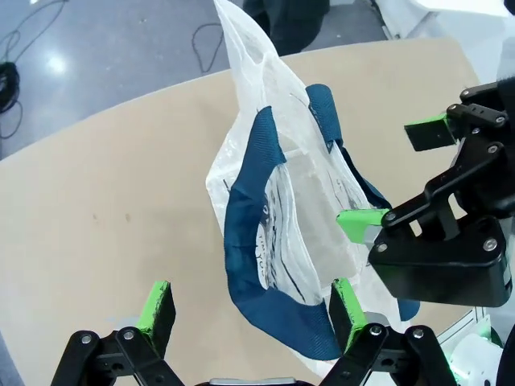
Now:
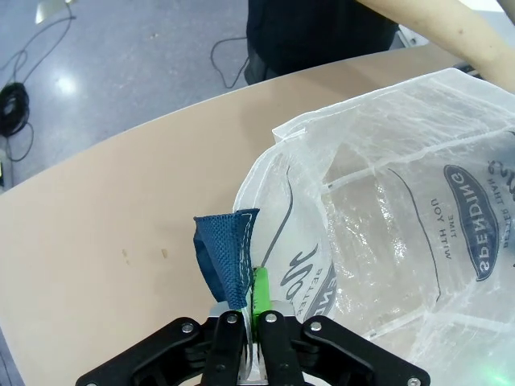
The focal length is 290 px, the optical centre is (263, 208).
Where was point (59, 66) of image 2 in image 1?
[50, 47]
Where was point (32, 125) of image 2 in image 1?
[21, 104]
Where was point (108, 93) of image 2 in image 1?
[95, 74]
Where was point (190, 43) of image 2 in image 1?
[175, 28]
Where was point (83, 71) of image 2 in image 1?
[72, 52]
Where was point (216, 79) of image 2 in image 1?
[196, 63]
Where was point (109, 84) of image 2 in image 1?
[96, 66]
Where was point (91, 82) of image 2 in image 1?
[79, 63]
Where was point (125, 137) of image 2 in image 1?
[102, 117]
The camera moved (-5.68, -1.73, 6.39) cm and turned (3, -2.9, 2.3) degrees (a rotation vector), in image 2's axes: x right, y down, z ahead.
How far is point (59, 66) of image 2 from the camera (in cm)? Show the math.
Match in image 1: (50, 47)
Lens distortion: too large to triangulate
Depth by eye: about 119.6 cm
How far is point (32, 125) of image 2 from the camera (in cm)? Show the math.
Match in image 1: (21, 104)
Lens distortion: too large to triangulate
Depth by eye: about 114.3 cm
